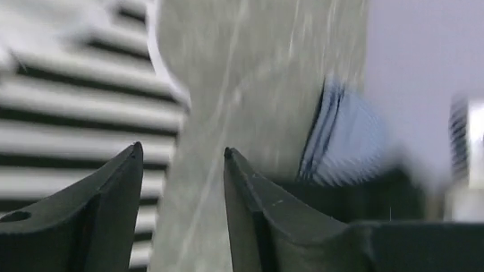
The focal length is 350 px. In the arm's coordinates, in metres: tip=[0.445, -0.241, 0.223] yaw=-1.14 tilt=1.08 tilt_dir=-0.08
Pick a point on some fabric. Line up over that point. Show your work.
Fabric: pixel (7, 130)
Going straight down, the gripper lands at: (32, 130)
Offset right in the image ≈ -0.019 m
Offset up in the image ≈ 0.001 m
Image right, in the arm's axes = (cos(yaw), sin(yaw)) = (cos(-1.14), sin(-1.14)) = (0.418, -0.909)
Image up, in the arm's axes = (-sin(yaw), cos(yaw)) = (0.909, 0.418)
Move = offset right × image right + offset up × image up = -0.019 × (0.418, -0.909) + 0.001 × (0.909, 0.418) = (-0.007, 0.018) m
New position = tip + move = (0.445, -0.241) + (-0.007, 0.018) = (0.438, -0.223) m
Length of the move = √((-0.007)² + 0.018²) = 0.019 m
Lined up before the move (within 0.02 m)? 0.019 < 0.02, so yes
